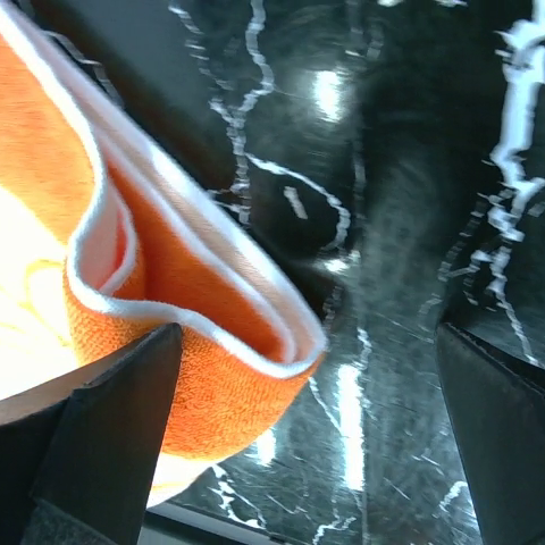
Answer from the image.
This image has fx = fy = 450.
the orange towel located at 84,243 ahead of fingertips along the gripper's axis: 13mm
the orange towel located at 84,243 left-right offset from the jaws: 67mm left
